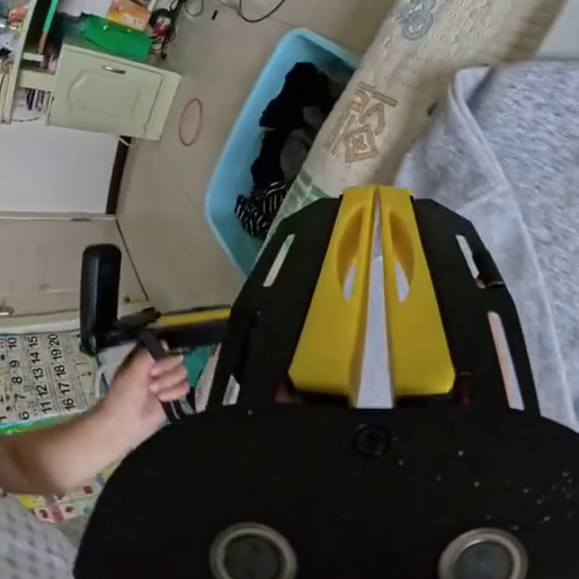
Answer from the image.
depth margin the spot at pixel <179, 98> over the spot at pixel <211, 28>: 30.0 centimetres
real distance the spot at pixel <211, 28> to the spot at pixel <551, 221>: 208.6 centimetres
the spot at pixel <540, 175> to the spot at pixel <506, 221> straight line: 4.0 centimetres
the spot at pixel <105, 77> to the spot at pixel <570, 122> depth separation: 138.1 centimetres
